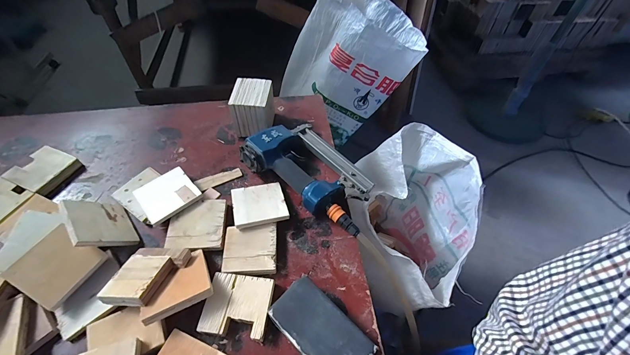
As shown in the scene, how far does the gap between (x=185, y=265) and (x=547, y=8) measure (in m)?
2.171

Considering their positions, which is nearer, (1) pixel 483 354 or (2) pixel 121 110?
(1) pixel 483 354

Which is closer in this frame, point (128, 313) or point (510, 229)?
point (128, 313)

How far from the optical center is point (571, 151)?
1481 millimetres

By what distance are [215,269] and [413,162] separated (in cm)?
54.0

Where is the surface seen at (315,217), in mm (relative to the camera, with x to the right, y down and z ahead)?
(2, 72, 523)

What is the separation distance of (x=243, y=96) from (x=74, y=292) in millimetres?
420

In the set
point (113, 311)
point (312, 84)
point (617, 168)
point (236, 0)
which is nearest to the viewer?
point (113, 311)

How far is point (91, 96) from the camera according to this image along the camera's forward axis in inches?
83.65

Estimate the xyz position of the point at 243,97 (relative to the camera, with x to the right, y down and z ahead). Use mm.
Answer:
(-143, -160, 583)

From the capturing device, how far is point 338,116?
1119mm

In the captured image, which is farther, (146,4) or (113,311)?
(146,4)

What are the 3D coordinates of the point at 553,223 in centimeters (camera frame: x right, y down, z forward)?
(102.8, 19.7, 125.8)

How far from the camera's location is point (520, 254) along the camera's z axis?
1.151m

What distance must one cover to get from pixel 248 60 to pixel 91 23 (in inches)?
54.46

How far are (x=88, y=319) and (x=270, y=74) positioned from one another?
1.309m

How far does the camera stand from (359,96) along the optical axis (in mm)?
1046

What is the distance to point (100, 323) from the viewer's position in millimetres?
397

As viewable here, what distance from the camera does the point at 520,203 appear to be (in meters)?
1.297

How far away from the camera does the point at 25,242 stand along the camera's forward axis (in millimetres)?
423

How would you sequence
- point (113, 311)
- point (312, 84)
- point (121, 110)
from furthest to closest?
point (312, 84) > point (121, 110) > point (113, 311)

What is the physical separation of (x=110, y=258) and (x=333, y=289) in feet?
1.149

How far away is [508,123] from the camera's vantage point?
5.139 feet
